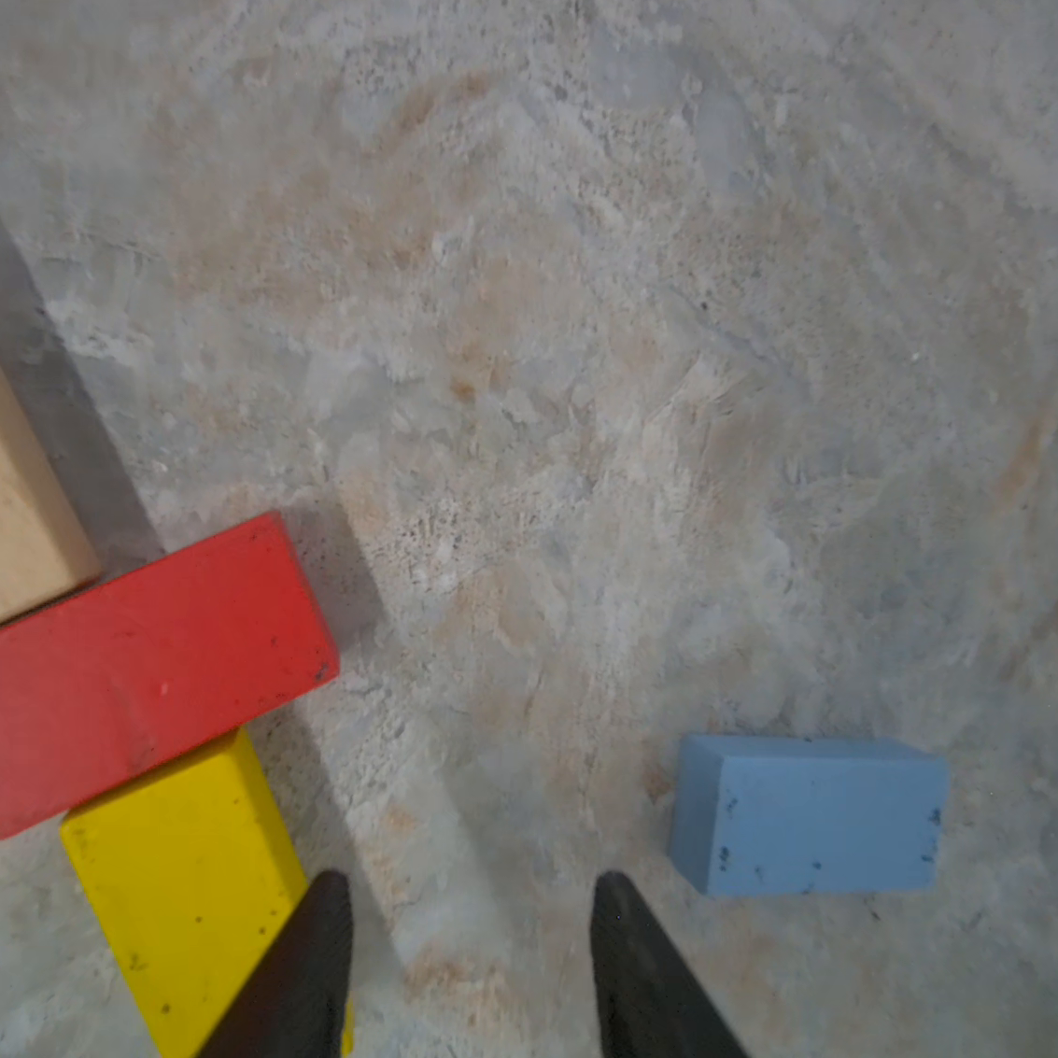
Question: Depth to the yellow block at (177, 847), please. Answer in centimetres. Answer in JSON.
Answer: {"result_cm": 10.9}

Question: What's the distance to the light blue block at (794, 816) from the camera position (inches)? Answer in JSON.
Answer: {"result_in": 5.4}

